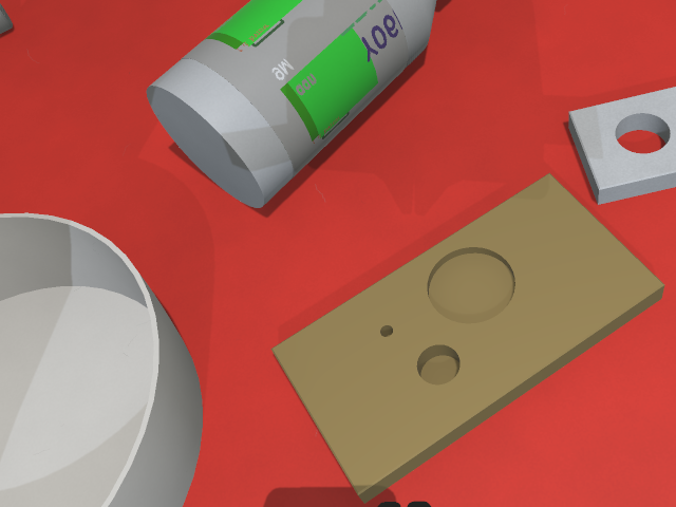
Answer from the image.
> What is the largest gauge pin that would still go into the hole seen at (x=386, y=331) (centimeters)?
0.4
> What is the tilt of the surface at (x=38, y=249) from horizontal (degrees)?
84
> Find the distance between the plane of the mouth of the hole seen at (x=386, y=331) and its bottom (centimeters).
0.7
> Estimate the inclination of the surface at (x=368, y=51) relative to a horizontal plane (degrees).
72
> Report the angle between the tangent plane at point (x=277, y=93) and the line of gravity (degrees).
40
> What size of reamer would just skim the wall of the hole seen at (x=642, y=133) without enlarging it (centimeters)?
1.9
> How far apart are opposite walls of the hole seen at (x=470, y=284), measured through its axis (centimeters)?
2.9
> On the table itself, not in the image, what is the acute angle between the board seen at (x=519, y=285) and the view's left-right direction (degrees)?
29
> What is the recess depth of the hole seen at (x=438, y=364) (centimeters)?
0.8
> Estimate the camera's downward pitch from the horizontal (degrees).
54
